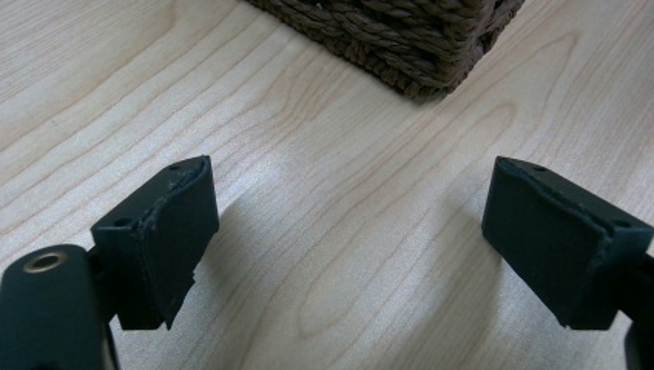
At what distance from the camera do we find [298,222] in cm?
10.5

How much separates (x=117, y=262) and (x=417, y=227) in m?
0.079

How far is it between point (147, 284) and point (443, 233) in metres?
0.081

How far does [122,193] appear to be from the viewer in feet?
0.355

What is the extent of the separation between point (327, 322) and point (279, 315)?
1.4 cm

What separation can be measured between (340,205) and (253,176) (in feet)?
0.099

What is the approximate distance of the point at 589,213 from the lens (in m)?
0.064

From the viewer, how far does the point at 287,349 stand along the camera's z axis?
90 millimetres

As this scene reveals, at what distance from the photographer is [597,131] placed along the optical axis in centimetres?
12.0

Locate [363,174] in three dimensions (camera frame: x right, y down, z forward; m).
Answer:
(0.012, -0.003, 0.112)

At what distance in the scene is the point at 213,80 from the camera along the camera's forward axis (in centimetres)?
12.7

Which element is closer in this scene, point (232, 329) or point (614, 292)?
point (614, 292)

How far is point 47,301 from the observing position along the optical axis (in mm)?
52

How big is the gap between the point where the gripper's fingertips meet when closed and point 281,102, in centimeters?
4.4

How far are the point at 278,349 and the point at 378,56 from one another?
100 millimetres

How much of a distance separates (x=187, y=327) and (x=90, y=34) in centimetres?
12.5

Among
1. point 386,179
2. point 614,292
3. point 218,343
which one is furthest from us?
point 386,179

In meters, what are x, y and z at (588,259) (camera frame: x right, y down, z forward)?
(0.050, 0.014, 0.063)

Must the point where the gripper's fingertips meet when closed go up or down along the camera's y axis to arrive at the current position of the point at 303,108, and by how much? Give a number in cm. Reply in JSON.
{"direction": "up", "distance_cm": 3.0}

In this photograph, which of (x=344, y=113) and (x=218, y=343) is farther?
(x=344, y=113)

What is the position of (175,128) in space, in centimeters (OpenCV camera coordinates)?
(-5.4, -2.0, 11.8)

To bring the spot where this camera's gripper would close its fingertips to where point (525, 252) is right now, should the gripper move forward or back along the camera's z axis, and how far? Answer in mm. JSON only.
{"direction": "back", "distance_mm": 31}

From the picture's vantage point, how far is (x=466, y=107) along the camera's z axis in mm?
123

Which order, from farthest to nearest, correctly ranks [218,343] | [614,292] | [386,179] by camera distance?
[386,179] → [218,343] → [614,292]

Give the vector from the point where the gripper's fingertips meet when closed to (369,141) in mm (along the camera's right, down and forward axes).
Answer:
(5, -17, 5)

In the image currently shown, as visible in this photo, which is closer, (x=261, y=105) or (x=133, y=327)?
(x=133, y=327)

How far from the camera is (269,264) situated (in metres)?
0.099
